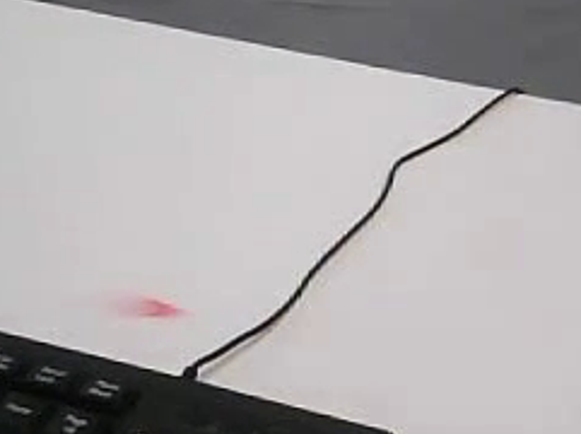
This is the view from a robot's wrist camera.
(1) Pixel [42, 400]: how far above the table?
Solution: 0.026m
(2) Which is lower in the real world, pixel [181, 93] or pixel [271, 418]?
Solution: Pixel [181, 93]
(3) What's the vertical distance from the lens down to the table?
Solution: 0.271m
